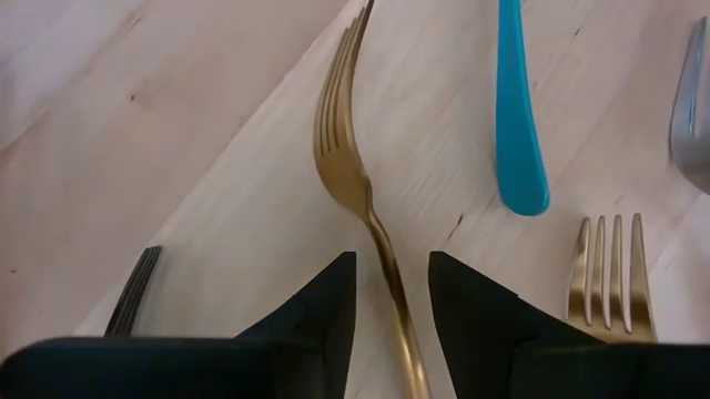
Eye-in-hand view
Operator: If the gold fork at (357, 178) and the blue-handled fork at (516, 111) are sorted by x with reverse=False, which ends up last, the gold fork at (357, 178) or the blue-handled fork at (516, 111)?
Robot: The blue-handled fork
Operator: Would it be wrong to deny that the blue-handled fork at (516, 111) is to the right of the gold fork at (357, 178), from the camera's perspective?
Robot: Yes
